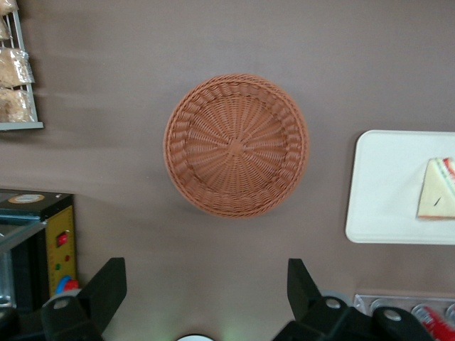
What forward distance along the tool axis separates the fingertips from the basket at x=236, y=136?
18 inches
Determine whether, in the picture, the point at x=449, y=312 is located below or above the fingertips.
Below
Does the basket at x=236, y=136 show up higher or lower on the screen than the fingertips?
Higher
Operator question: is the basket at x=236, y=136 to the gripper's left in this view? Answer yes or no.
No
